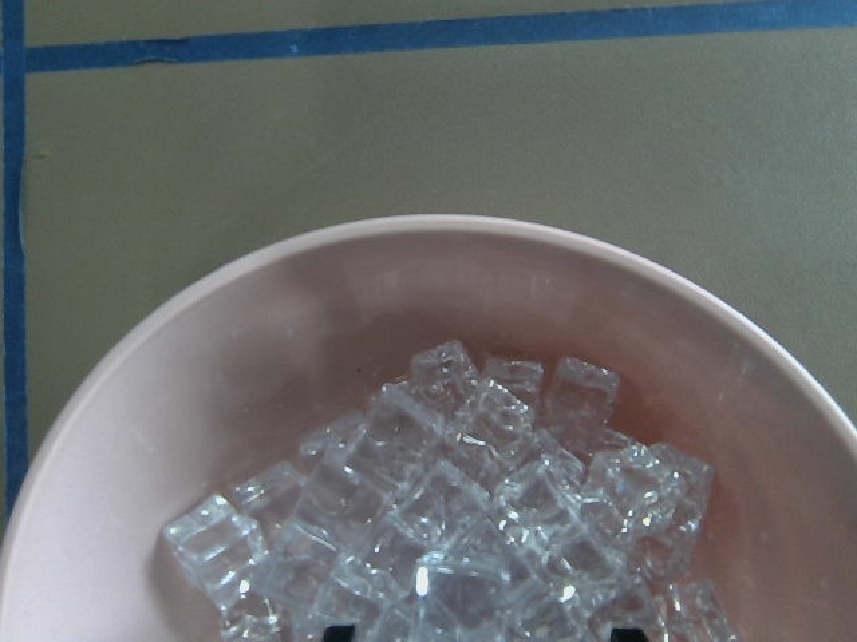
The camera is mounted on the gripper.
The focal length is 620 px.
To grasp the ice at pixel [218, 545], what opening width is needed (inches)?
1.1 inches

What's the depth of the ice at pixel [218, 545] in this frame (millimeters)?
188 millimeters

